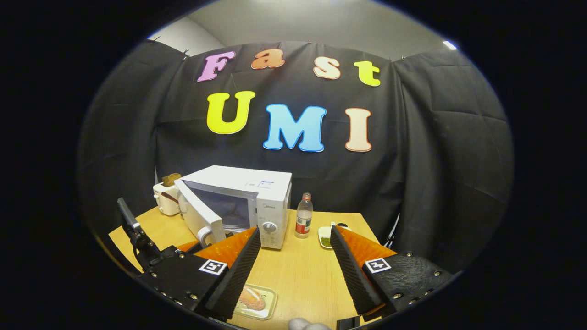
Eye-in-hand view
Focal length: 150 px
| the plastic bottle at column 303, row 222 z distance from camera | 525 millimeters |
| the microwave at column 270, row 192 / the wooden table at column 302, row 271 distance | 311 millimeters |
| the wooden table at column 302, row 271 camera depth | 357 millimeters |
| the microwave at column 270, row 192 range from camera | 434 millimeters |
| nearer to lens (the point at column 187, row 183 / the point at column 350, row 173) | the point at column 187, row 183 |
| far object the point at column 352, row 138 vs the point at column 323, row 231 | the point at column 352, row 138 |
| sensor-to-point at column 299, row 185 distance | 848 millimeters |
